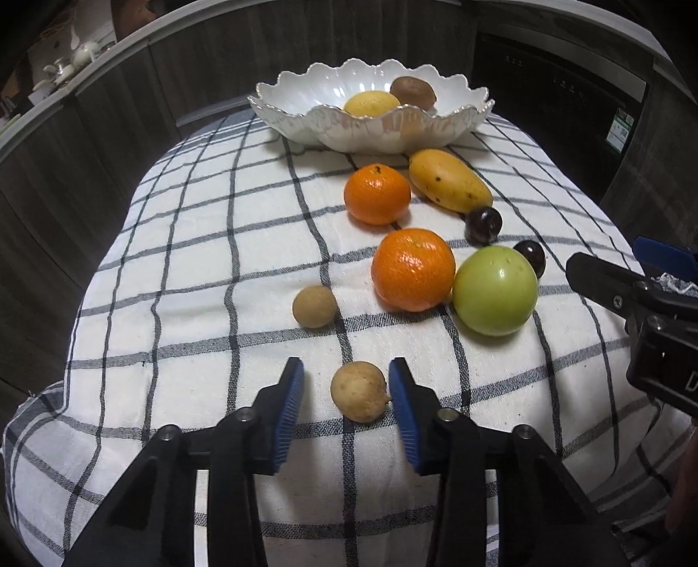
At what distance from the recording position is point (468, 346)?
0.133 meters

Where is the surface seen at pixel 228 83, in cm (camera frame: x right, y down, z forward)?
(-35.0, -63.8, 55.2)

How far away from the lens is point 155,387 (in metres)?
0.125

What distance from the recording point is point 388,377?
11.7 centimetres

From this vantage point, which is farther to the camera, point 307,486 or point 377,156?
point 377,156

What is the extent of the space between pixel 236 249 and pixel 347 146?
0.131 metres

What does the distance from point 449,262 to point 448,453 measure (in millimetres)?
93

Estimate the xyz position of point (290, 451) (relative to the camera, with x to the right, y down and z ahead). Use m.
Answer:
(-0.026, 0.072, 0.109)

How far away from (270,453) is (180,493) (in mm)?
30

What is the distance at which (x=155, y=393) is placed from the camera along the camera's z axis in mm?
123

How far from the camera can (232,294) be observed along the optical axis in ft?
0.515

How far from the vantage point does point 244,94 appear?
23.66 inches

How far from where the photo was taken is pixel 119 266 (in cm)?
18.3

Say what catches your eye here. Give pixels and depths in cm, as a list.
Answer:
- white scalloped bowl (371, 130): 18.5 cm
- lemon (371, 104): 20.9 cm
- small tan round fruit (358, 392): 10.1 cm
- kiwi (412, 92): 25.8 cm
- green round fruit (495, 289): 10.9 cm
- mango (449, 180): 17.3 cm

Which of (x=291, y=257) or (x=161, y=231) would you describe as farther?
(x=161, y=231)

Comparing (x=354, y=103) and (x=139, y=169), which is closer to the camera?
(x=354, y=103)

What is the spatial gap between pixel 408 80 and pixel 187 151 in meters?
0.323

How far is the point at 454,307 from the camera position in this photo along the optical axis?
0.134 m
